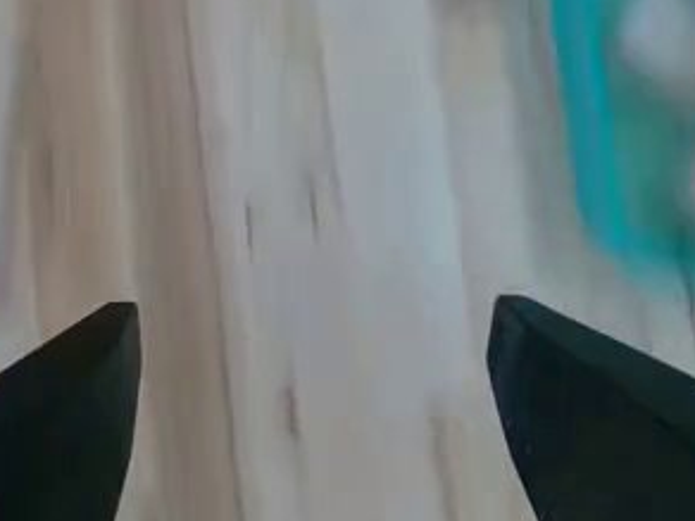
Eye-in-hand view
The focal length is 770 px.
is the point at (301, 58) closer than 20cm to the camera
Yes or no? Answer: no
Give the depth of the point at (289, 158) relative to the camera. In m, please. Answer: 0.315m
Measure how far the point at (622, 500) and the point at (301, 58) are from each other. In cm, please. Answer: 26.4cm
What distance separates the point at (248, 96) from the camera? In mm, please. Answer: 316mm
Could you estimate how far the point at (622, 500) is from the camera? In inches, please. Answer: 3.2in
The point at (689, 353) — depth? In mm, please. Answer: 311mm
